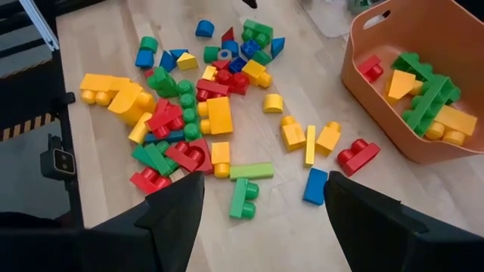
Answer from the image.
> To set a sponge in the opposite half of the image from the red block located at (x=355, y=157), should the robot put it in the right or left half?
left
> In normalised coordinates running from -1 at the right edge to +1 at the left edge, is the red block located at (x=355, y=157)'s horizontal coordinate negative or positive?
negative
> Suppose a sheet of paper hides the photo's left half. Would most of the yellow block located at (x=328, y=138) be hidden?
no
